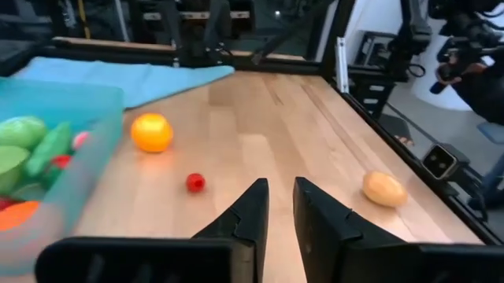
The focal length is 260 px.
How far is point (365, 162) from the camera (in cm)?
43.0
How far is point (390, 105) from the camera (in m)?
2.906
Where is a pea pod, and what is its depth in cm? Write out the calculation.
Pixel: (53, 146)
Edges: (25, 168), (70, 132)
Apparent span = sqrt((70 - 25)**2 + (168 - 132)**2) = 58 px
Real span ~ 6.7 cm
Distance = focal length * real span / apparent span = 260 * 6.7 / 58 = 30.0 cm
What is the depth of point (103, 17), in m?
2.712
